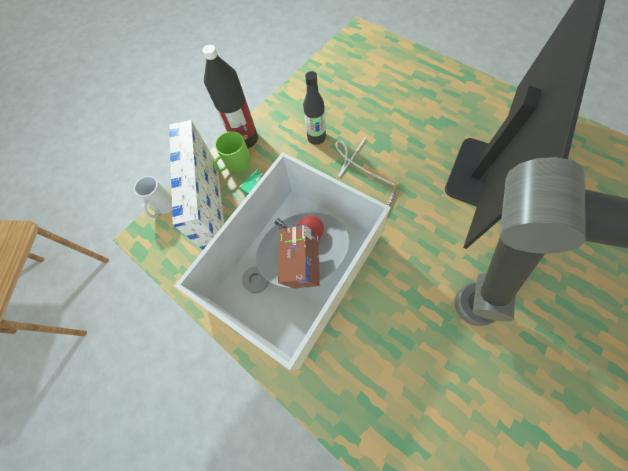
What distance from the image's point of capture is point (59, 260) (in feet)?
5.583

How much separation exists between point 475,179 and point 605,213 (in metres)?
0.587

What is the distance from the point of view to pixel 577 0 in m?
0.674

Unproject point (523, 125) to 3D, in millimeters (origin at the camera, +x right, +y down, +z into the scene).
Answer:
(456, -238, 667)

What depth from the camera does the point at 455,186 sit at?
0.878 meters

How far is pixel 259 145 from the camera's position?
39.08 inches

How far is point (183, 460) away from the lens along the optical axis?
1302 mm

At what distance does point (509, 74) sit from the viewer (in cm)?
199.7

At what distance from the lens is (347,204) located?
781mm

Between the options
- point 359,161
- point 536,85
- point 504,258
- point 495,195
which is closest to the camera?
point 504,258

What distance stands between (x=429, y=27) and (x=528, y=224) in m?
2.486

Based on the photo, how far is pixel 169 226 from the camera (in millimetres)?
901

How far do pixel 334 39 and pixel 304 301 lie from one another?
0.986m

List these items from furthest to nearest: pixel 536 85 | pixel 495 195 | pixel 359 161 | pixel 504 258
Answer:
1. pixel 359 161
2. pixel 536 85
3. pixel 495 195
4. pixel 504 258

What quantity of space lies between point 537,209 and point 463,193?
589 millimetres

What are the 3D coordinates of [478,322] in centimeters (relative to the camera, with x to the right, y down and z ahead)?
(38.1, 20.1, 71.2)

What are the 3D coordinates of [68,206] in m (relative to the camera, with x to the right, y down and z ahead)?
(-1.463, -0.171, 1.833)

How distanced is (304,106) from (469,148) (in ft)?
1.658

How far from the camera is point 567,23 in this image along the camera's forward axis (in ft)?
2.222

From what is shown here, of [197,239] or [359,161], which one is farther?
[359,161]

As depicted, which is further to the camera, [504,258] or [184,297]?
[184,297]

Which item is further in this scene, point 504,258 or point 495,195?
point 495,195

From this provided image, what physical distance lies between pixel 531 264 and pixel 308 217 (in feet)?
1.569
